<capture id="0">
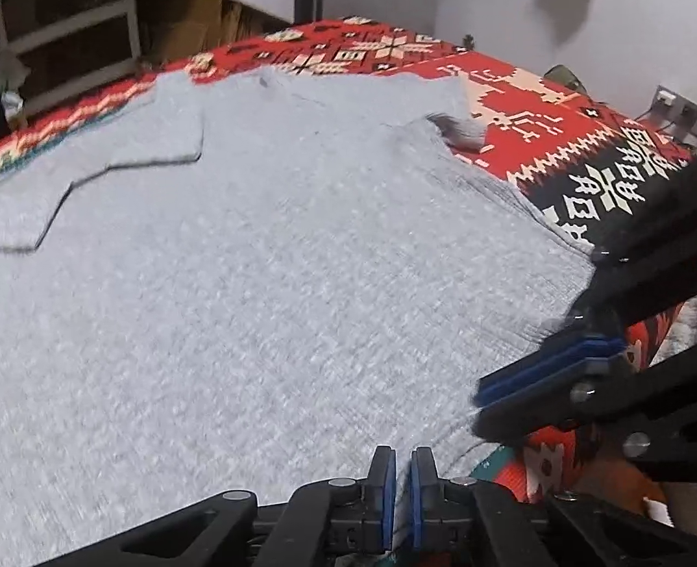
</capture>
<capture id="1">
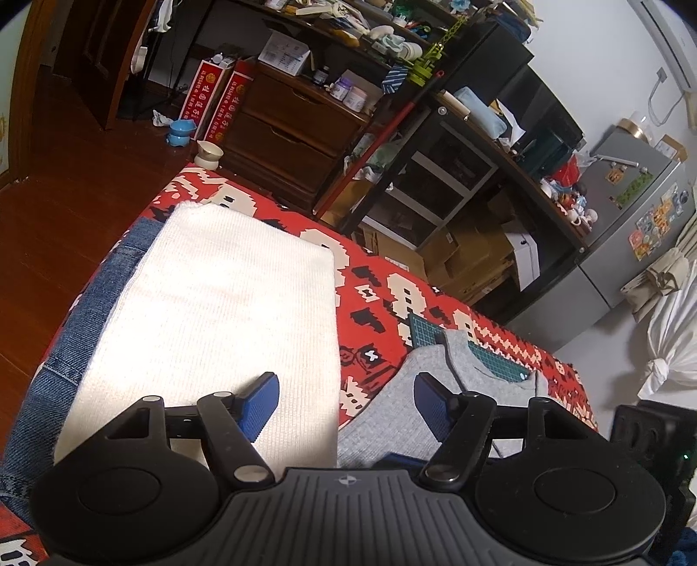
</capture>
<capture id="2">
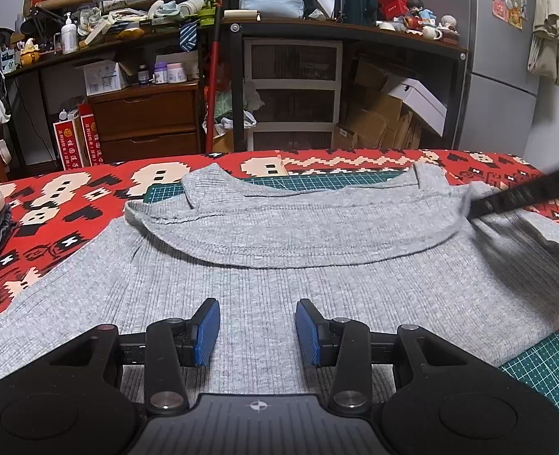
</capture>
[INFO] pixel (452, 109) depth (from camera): 116 cm.
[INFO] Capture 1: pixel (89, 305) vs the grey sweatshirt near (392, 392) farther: The grey sweatshirt near (392, 392).
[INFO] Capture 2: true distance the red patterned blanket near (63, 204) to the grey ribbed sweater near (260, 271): 25 cm.
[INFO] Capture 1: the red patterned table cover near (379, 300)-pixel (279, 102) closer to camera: The red patterned table cover near (379, 300).
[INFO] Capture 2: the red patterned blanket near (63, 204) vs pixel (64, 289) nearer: Pixel (64, 289).
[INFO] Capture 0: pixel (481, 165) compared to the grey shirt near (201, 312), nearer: The grey shirt near (201, 312).
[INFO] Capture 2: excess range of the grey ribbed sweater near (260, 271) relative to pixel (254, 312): 3 cm.
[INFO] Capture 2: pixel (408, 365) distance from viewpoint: 8 cm.
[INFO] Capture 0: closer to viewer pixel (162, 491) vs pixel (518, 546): Pixel (518, 546).
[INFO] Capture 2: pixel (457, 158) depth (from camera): 43 cm.
